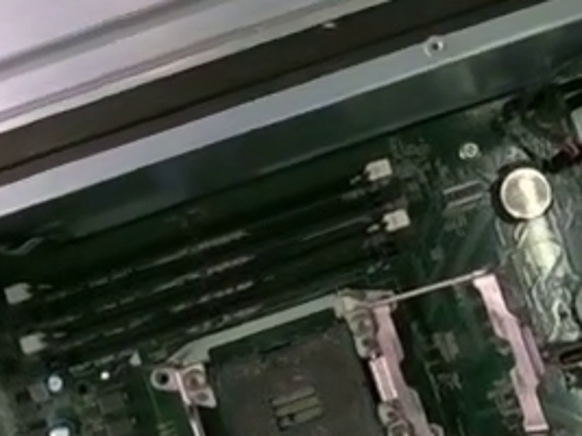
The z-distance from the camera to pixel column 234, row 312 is 34.3 cm.
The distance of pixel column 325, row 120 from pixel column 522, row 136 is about 10.6 cm.
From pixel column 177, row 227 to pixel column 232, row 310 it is 4.0 cm.
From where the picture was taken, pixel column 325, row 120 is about 28.8 cm away.
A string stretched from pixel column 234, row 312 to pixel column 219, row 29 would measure 12.5 cm.
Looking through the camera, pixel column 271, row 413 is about 33.9 cm away.
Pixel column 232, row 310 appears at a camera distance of 34.3 cm.
